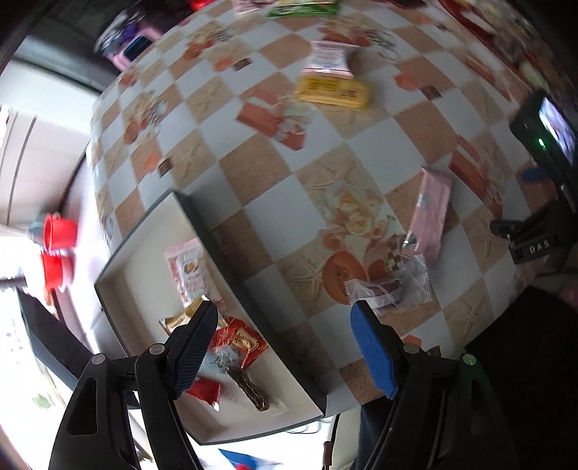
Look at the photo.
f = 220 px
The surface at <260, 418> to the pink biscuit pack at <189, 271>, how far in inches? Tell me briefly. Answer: About 8.0 inches, straight-line.
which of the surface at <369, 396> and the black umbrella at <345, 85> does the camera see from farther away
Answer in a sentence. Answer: This photo doesn't show any black umbrella.
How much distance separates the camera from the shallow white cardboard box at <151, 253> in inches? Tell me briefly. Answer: Looks like 9.9 inches.
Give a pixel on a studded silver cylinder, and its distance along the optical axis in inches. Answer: I can't find the studded silver cylinder in this picture.
